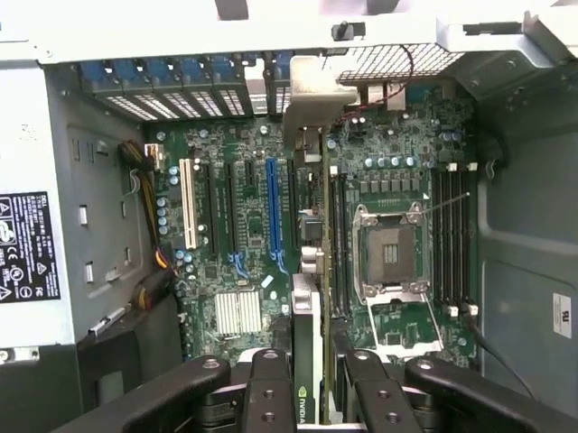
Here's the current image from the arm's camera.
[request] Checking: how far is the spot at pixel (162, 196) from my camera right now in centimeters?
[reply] 35.1 centimetres
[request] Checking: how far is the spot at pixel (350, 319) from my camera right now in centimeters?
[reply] 36.0 centimetres
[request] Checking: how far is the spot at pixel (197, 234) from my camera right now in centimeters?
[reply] 35.1 centimetres
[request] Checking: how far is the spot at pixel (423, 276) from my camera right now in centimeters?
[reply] 36.5 centimetres
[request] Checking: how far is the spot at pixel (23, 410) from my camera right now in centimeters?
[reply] 21.2 centimetres
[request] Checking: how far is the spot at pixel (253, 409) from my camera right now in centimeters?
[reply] 7.7 centimetres
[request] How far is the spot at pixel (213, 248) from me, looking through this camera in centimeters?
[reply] 35.1 centimetres
